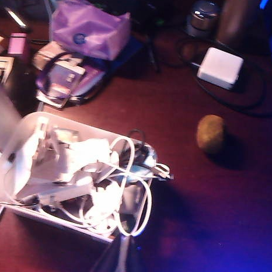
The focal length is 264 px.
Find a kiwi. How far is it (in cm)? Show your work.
Location: (211, 134)
Endpoints: (210, 114), (210, 154)
Apparent span = 154 - 114 = 40 px
Real span ≈ 7.3 cm
Depth = focal length × real span / apparent span = 264 × 7.3 / 40 = 48.2 cm
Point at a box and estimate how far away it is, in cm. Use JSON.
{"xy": [2, 167], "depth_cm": 39.8}
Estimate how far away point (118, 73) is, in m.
0.59
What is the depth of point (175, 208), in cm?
45.9
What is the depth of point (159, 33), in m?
0.66
